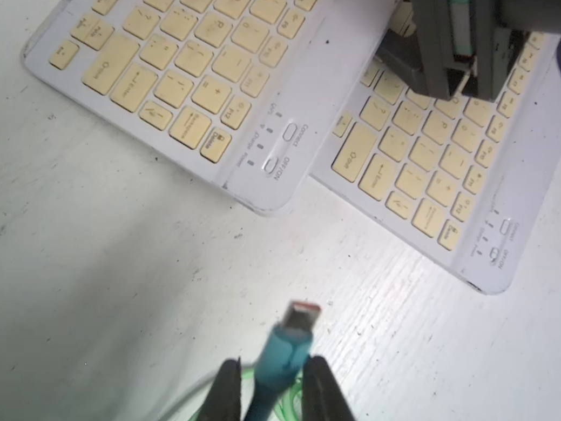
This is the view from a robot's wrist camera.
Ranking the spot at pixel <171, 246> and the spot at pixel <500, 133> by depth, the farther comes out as the spot at pixel <500, 133>.
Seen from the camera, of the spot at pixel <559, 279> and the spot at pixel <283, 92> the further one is the spot at pixel <559, 279>.
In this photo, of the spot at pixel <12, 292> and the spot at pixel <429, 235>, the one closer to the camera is the spot at pixel <12, 292>.
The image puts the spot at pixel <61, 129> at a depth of 0.171 metres.
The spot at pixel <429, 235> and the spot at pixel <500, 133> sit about 0.073 metres from each other.
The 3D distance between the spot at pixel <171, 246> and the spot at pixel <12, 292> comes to 0.070 metres.
